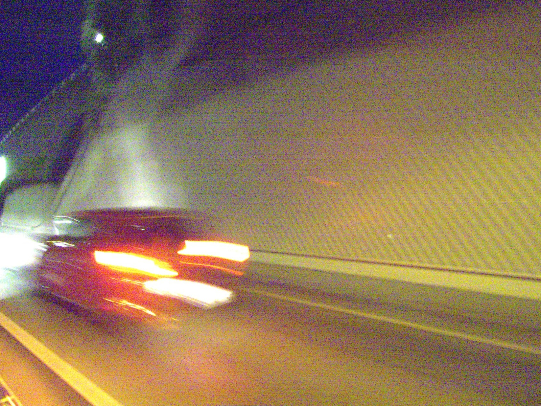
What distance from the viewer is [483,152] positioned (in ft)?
15.9

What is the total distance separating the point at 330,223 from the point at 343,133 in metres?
1.58

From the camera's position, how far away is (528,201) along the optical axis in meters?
4.57

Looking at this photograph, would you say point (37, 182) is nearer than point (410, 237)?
No

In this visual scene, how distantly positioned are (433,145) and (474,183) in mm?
762

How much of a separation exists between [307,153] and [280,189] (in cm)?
93

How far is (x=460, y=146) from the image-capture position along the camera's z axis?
501 centimetres

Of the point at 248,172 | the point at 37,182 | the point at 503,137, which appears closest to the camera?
the point at 503,137

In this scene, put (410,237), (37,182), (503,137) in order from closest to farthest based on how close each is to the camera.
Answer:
1. (503,137)
2. (410,237)
3. (37,182)

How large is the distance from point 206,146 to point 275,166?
84.5 inches

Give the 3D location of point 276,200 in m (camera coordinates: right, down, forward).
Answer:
(0.12, -0.05, 6.98)

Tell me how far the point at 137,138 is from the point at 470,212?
8920mm

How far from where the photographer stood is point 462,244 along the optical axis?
16.6 ft

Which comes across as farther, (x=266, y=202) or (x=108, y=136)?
(x=108, y=136)

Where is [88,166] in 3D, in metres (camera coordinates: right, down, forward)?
(-7.01, -1.37, 12.52)

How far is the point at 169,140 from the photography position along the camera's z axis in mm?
9153

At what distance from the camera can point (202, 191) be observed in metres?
8.38

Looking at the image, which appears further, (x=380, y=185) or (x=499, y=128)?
(x=380, y=185)

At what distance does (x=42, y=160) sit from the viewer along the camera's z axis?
17.1m

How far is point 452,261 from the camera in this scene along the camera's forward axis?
508 cm

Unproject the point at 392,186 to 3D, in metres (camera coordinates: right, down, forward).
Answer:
(1.95, -0.25, 5.58)

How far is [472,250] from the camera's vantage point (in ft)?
16.4

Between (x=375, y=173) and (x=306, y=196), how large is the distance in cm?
138
